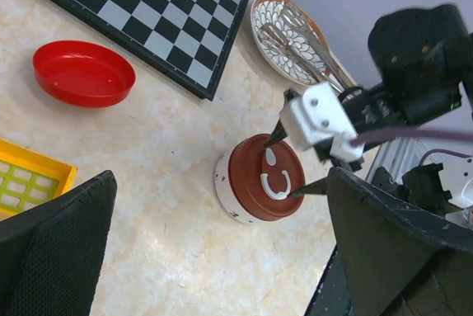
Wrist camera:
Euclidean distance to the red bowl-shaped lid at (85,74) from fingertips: 343 mm
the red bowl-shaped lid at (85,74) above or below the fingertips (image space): above
